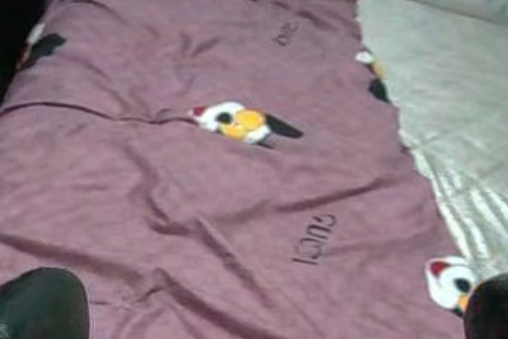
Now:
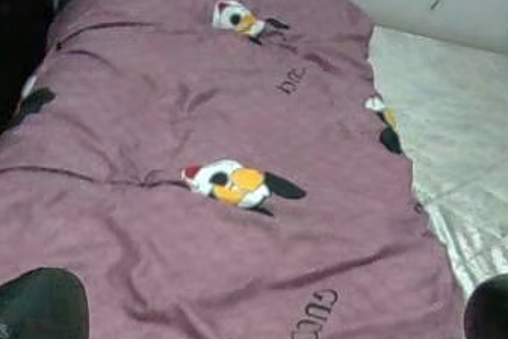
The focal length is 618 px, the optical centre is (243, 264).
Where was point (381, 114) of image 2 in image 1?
[370, 66]
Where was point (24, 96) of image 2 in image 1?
[32, 42]
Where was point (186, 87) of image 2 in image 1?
[188, 36]
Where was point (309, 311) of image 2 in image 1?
[310, 230]
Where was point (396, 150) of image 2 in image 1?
[384, 99]
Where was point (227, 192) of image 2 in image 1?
[232, 130]
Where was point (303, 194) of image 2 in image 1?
[300, 134]
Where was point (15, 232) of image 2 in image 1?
[42, 157]
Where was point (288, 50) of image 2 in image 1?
[281, 7]
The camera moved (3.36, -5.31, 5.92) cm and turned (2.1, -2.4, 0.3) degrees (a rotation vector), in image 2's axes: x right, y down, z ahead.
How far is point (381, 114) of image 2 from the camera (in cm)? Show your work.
In image 1: (370, 66)
Lens distortion: small
Without the rotation = (370, 66) rotated by (-2.1, 2.4, -0.3) degrees = (395, 88)
Disparity in y = 88 - 114 = -26 px
Pixels from centre = 88 - 264 = -176 px
Depth = (focal length * move down - pixels from centre * move ahead) / disparity = (618 * (-5.31) - (-176) * 5.92) / (-26) = (-3281.58 - (-1041.92)) / (-26) = -2239.66 / (-26) = 86.1 cm
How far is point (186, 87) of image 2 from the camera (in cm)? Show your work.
In image 1: (188, 36)
Lens distortion: small
Without the rotation = (188, 36) rotated by (-2.1, 2.4, -0.3) degrees = (213, 62)
Disparity in x = 213 - 186 = 27 px
Pixels from centre = 213 - 243 = -30 px
Depth = (focal length * move right - pixels from centre * move ahead) / disparity = (618 * 3.36 - (-30) * 5.92) / 27 = (2076.48 - (-177.6)) / 27 = 2254.08 / 27 = 83.5 cm
